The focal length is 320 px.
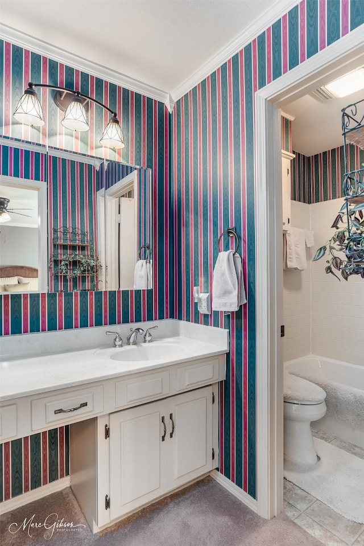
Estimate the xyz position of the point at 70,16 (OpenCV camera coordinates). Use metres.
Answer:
(-0.58, -1.35, 1.67)

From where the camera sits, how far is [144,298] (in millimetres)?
2262

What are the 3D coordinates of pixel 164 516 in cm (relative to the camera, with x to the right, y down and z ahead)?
(-9, 128, 167)

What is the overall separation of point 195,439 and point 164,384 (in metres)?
0.44

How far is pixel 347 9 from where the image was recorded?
4.42 ft

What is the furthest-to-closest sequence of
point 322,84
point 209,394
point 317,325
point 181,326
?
1. point 317,325
2. point 181,326
3. point 209,394
4. point 322,84

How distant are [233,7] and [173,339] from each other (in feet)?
6.37

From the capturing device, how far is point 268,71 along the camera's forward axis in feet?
5.47

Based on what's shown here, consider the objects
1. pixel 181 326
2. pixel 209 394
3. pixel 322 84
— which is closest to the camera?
pixel 322 84

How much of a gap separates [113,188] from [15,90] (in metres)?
0.74

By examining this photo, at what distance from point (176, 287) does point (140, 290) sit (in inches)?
11.0

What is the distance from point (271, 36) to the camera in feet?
5.42

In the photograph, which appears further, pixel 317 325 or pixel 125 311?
pixel 317 325

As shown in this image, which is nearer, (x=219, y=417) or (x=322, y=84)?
(x=322, y=84)

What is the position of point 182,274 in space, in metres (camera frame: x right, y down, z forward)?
(0.00, 0.01, 2.31)

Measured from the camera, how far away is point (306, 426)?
2203mm

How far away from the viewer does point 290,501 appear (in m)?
1.79

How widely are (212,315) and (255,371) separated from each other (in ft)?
1.48

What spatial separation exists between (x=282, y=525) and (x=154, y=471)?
702 mm

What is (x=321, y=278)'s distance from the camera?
10.9 feet

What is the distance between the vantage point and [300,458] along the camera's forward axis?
2168mm

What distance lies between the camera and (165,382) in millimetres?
1675
